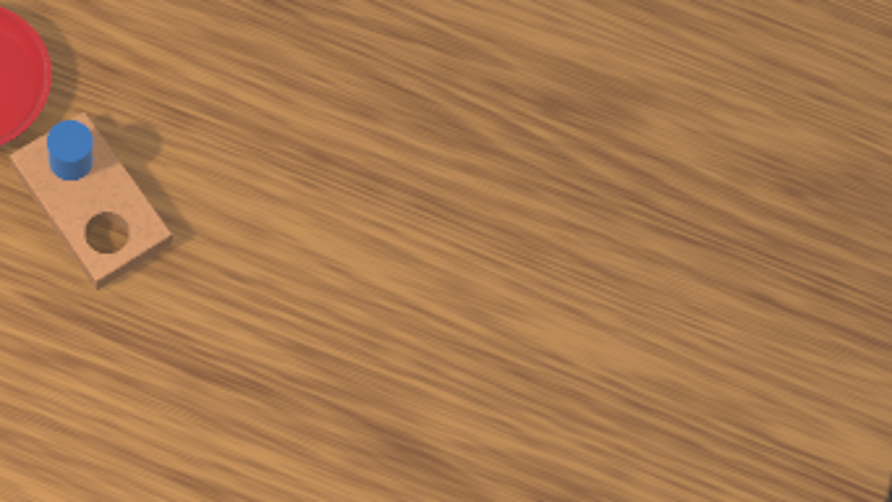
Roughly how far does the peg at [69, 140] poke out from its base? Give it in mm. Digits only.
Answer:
21
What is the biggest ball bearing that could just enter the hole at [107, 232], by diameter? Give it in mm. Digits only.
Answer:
19
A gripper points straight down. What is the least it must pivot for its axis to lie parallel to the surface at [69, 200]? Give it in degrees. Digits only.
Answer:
90
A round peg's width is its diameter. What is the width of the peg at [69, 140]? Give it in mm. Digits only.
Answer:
19
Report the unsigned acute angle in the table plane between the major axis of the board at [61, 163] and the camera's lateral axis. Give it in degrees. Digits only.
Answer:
53
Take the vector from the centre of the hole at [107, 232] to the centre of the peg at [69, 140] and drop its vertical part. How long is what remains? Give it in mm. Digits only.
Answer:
36
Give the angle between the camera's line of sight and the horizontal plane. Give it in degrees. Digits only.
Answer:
68
